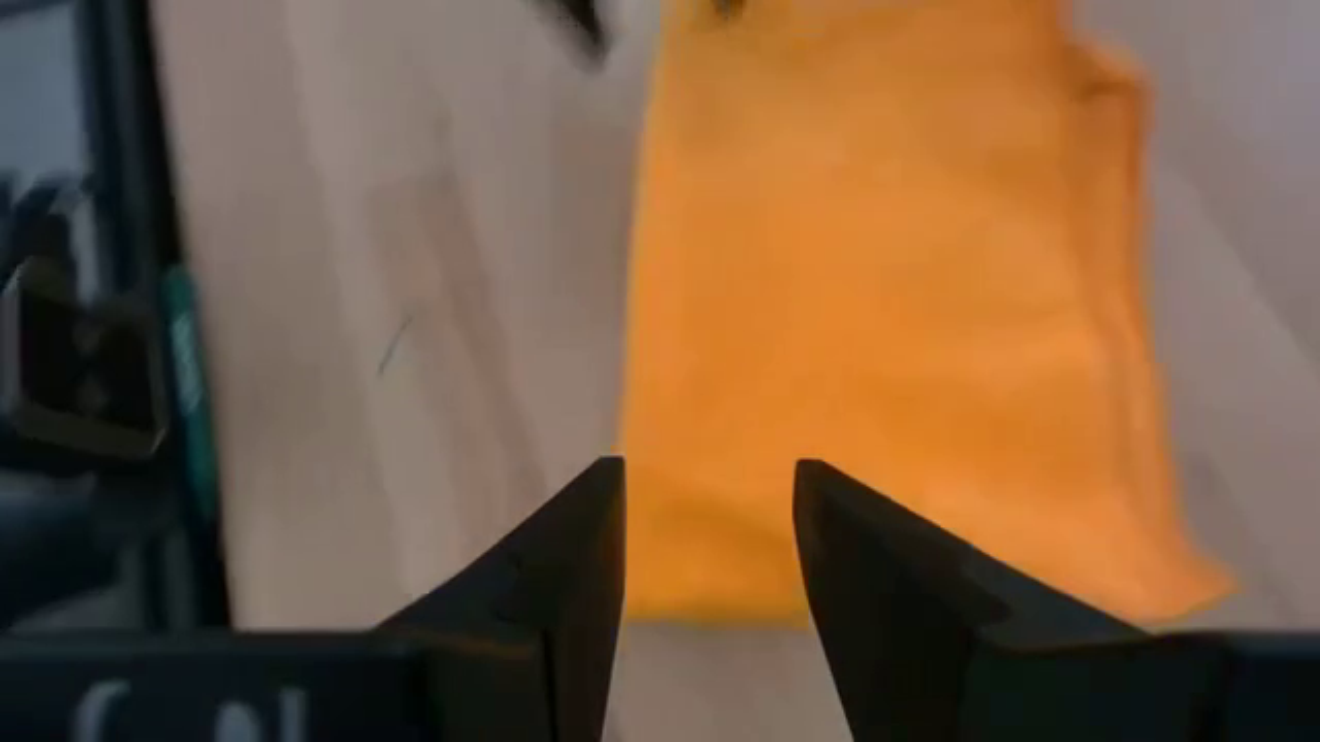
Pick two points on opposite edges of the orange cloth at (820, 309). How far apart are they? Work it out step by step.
Real span ≈ 15.8 cm
Opposite edges: (629, 311), (1138, 308)
Apparent span = sqrt((1138 - 629)^2 + (311 - 308)^2) = 509 px
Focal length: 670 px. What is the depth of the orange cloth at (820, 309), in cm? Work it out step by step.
Depth = focal length * real span / apparent span = 670 * 15.8 / 509 = 20.8 cm
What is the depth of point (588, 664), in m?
0.07
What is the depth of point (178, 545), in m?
0.19
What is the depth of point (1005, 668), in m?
0.06
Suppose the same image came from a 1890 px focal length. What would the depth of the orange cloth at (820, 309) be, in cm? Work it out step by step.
Depth = focal length * real span / apparent span = 1890 * 15.8 / 509 = 58.7 cm
